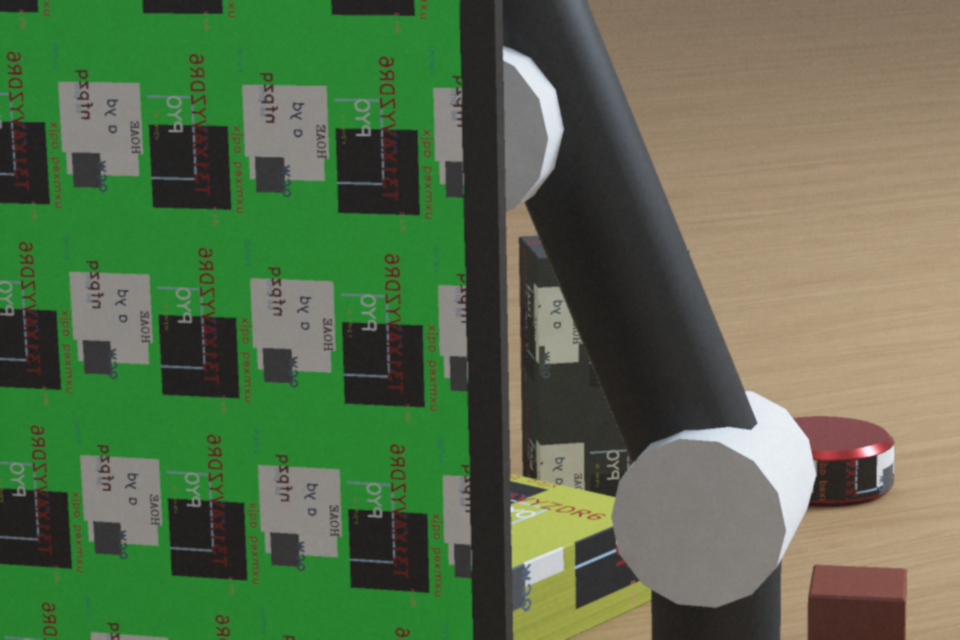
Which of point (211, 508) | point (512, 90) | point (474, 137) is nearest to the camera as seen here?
point (474, 137)

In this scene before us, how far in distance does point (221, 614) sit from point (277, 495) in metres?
0.039

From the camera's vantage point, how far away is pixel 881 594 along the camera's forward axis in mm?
1197

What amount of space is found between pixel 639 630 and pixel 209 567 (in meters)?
0.643

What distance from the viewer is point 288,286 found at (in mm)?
646

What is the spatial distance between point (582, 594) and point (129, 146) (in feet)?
2.214

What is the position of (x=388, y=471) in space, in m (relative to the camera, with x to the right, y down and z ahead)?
(-0.024, 0.040, 0.651)

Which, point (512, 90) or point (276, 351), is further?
point (512, 90)

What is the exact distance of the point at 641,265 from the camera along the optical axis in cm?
95.0

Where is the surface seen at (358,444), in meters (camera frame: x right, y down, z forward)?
(-0.032, 0.033, 0.651)

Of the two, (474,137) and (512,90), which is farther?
(512,90)

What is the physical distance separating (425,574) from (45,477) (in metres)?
0.109

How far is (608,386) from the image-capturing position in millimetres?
969

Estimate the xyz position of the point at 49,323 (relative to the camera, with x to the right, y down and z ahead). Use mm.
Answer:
(-116, 1, 665)

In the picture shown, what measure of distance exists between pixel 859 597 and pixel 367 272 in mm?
612

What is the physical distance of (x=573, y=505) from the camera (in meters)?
1.329

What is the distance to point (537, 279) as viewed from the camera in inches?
56.22

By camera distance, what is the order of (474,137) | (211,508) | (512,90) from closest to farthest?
1. (474,137)
2. (211,508)
3. (512,90)

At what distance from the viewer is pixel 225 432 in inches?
25.98

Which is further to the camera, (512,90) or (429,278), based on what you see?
(512,90)

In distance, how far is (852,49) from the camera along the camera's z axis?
11.656ft

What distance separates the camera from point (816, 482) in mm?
1476

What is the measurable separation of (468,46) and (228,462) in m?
0.131
